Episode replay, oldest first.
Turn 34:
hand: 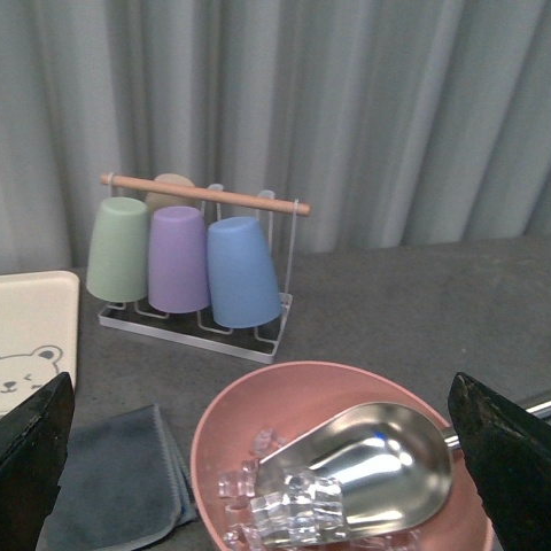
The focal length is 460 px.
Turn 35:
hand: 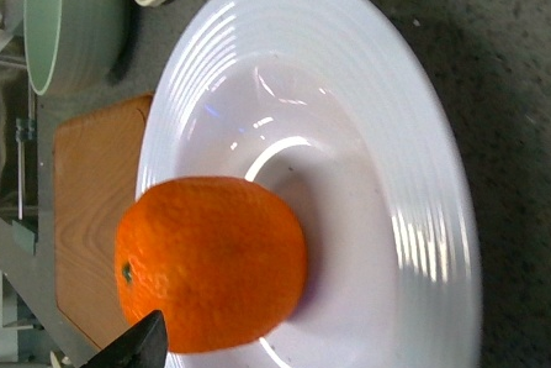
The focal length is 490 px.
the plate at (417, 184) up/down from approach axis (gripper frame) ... up 0.013m
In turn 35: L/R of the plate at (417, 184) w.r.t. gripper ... right
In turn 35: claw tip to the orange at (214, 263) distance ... 0.080m
